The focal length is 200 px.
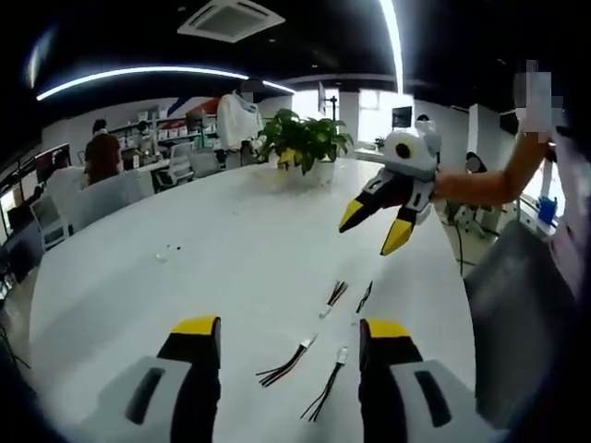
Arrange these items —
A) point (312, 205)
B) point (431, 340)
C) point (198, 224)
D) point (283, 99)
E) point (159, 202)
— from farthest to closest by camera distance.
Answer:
point (283, 99) → point (159, 202) → point (312, 205) → point (198, 224) → point (431, 340)

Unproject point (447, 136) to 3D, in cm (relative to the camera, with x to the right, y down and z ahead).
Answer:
(378.2, -230.7, 330.6)

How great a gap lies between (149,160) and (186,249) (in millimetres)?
3594

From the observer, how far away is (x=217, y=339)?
88mm

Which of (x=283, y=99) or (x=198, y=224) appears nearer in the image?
(x=198, y=224)

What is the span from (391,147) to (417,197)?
79 millimetres

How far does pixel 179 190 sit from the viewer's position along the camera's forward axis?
81.4 centimetres

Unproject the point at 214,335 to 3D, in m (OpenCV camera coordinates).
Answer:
(-0.041, 0.055, 0.084)

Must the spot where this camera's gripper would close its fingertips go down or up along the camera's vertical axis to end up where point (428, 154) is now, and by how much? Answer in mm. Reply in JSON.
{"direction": "up", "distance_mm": 148}

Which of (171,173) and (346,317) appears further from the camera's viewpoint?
(171,173)

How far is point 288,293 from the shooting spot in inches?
11.18

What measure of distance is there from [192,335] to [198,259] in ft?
0.998

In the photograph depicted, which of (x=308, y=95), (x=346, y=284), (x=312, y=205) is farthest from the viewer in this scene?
(x=308, y=95)

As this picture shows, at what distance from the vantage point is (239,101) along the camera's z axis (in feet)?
4.122

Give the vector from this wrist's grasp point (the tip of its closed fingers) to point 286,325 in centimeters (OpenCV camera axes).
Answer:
(-0.8, 7.4, 10.6)

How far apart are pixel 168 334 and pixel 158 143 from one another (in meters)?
4.688

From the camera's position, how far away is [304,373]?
16.9 cm

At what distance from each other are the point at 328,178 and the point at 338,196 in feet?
0.340

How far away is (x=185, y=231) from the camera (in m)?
0.455

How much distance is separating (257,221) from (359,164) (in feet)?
4.077

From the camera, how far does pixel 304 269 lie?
0.333 meters

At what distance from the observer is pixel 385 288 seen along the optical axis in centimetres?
28.5

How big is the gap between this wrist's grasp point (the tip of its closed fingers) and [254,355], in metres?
0.123

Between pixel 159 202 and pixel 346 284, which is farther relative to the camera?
pixel 159 202

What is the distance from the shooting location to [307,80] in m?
4.249

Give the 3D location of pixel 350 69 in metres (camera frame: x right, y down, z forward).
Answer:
(1.323, -3.793, 3.343)

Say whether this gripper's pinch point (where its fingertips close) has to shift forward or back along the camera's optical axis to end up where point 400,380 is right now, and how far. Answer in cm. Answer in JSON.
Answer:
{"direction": "back", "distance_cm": 7.6}
